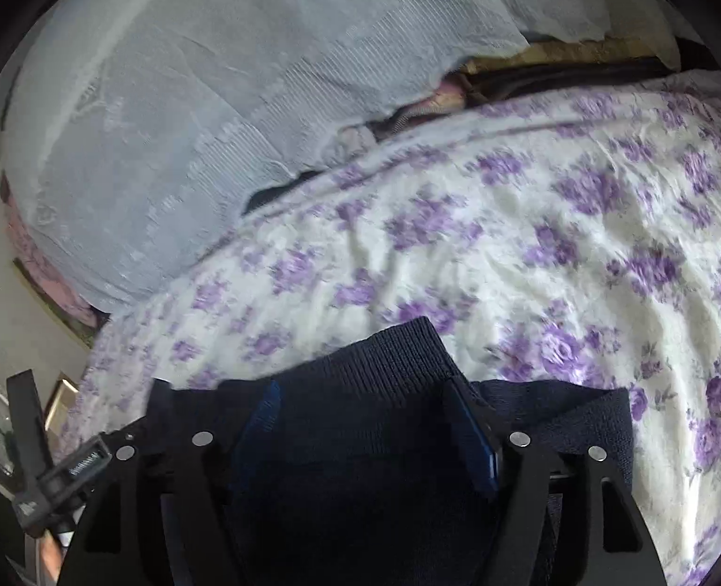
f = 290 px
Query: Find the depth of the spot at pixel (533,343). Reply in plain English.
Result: The picture puts the spot at pixel (533,343) at a depth of 0.131 m.
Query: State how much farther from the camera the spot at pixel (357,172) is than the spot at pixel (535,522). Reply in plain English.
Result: The depth of the spot at pixel (357,172) exceeds that of the spot at pixel (535,522) by 0.286 m.
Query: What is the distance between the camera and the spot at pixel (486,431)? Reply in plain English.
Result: The depth at the spot at pixel (486,431) is 0.075 m.
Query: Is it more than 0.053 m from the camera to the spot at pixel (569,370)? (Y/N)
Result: Y
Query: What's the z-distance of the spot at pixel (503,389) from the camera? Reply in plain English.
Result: The range from the camera to the spot at pixel (503,389) is 0.113 m.
